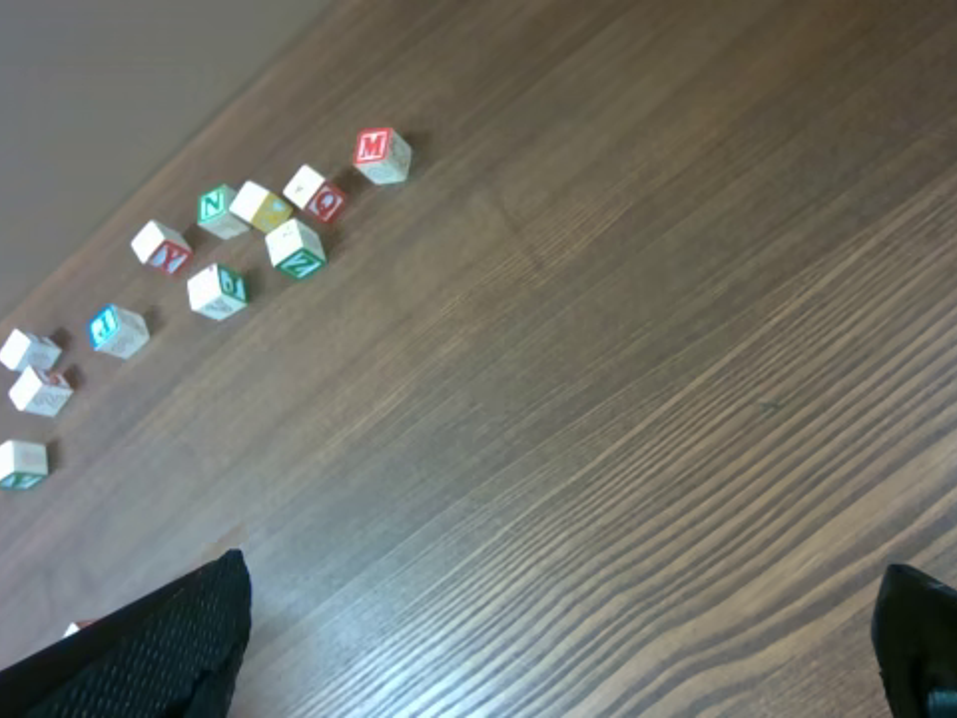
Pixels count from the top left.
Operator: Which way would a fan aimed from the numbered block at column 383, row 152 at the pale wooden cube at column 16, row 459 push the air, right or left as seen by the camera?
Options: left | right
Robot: left
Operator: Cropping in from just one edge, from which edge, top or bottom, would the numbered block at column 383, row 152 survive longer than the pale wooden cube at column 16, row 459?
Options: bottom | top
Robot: bottom
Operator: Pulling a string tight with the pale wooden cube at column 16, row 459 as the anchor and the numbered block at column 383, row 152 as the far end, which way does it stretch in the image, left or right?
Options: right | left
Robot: right
